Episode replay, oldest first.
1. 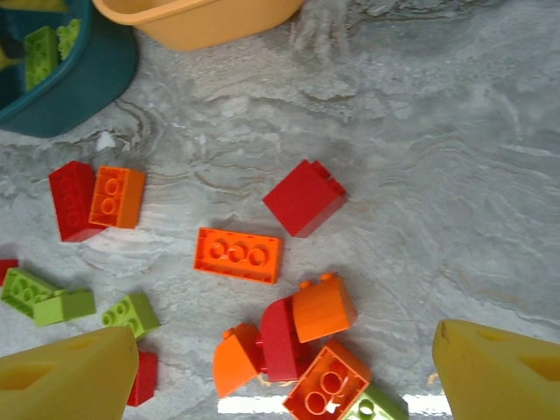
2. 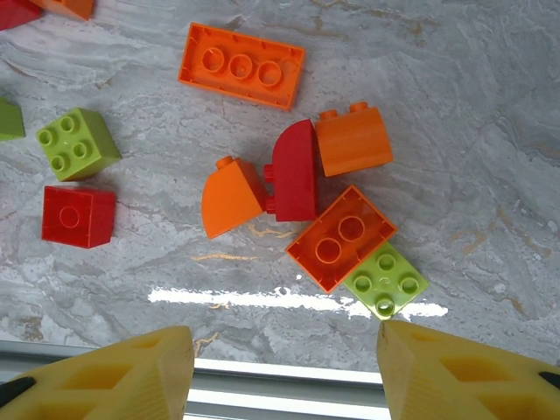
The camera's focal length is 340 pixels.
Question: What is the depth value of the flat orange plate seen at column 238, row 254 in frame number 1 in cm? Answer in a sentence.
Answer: The flat orange plate seen at column 238, row 254 in frame number 1 sits about 24.5 centimeters away.

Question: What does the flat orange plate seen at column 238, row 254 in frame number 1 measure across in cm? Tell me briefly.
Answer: About 3.2 centimeters.

